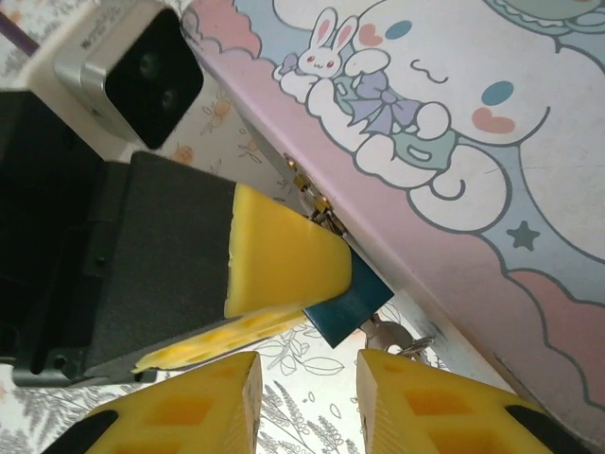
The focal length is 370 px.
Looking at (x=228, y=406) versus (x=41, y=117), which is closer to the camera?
(x=228, y=406)

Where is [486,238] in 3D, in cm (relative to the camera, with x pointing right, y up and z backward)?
(3.7, -0.2, -7.5)

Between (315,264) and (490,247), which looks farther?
(315,264)

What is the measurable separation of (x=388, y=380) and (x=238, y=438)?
0.03 m

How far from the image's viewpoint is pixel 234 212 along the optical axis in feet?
0.31

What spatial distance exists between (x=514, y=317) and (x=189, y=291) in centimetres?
7.0

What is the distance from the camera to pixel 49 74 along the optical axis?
0.12m

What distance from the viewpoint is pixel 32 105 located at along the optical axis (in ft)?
0.30

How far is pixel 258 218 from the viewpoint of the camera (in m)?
0.10

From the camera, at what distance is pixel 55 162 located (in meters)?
0.10

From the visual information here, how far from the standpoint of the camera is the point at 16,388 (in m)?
0.26

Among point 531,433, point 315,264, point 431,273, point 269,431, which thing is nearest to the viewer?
point 531,433

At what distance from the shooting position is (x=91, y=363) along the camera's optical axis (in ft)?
0.27

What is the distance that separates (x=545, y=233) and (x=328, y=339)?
62 mm

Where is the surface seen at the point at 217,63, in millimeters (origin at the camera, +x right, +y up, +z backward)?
(-29, 54, -123)

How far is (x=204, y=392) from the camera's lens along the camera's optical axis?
0.232ft

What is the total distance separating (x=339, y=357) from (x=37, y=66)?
0.540 ft

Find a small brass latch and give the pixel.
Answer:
[317, 206]
